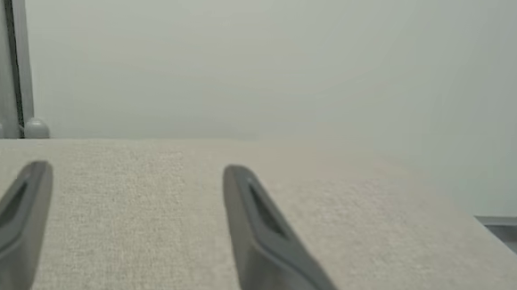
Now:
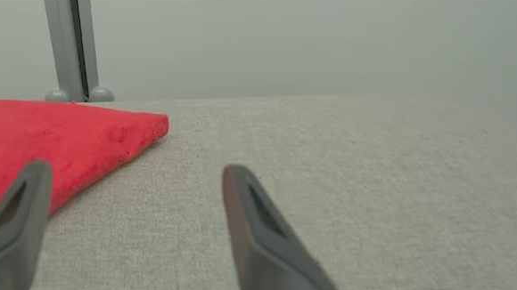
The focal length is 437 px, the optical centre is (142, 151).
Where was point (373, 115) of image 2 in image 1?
[280, 161]
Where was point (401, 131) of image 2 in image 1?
[302, 178]
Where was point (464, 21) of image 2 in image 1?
[373, 73]
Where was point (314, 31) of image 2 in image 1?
[240, 76]
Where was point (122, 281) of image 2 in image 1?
out of view
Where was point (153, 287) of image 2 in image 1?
out of view
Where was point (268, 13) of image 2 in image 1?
[198, 58]
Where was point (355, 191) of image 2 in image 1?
hidden
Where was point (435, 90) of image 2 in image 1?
[349, 134]
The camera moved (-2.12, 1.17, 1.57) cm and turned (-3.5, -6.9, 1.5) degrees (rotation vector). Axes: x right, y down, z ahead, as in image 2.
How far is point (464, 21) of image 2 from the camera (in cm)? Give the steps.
In image 1: (373, 73)
Lens distortion: too large to triangulate
Estimated depth: about 60.3 cm
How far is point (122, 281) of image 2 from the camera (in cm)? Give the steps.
In image 1: out of view, so can't triangulate
Estimated depth: about 21.0 cm
